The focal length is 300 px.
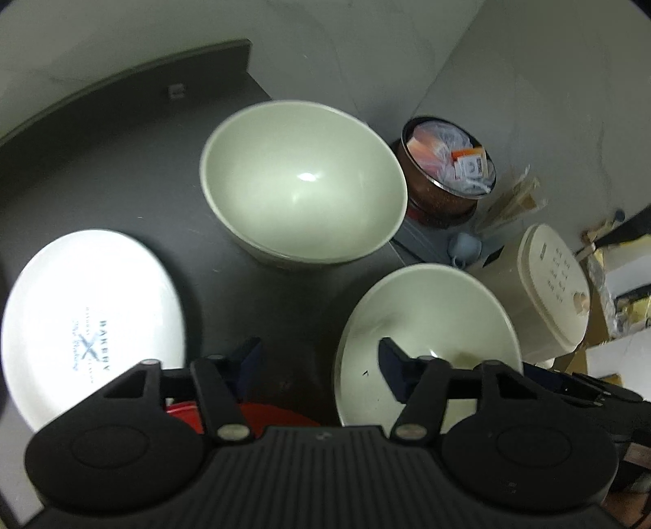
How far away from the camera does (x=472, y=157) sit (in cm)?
53.1

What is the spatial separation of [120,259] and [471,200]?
57.5 cm

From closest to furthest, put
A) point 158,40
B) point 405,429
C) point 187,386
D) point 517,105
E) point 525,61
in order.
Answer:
point 405,429, point 187,386, point 158,40, point 525,61, point 517,105

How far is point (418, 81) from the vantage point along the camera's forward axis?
0.619 metres

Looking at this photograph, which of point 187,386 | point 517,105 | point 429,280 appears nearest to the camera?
point 187,386

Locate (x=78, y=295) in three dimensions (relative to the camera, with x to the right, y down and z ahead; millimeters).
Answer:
(-194, 17, 184)

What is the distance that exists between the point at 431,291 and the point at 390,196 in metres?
0.078

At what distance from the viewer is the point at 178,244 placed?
0.760 ft

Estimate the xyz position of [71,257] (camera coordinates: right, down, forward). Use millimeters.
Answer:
(-199, -13, 179)

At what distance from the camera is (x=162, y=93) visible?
0.282 metres

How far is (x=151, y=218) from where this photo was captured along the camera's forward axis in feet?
0.764

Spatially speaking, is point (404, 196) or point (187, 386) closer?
point (187, 386)

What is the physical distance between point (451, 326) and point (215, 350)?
0.182 meters

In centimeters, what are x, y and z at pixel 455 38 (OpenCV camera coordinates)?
(31.2, -55.4, 50.1)

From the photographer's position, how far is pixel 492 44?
1.514ft

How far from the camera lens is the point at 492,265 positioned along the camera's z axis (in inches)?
16.64

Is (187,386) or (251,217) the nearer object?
(187,386)

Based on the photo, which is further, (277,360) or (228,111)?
(228,111)

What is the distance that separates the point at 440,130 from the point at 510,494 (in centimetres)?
66.3

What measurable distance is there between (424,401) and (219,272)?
7.76 inches

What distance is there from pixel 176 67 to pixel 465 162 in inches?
20.90

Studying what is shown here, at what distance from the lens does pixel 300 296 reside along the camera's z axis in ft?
0.798

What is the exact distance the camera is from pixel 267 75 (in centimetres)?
38.2
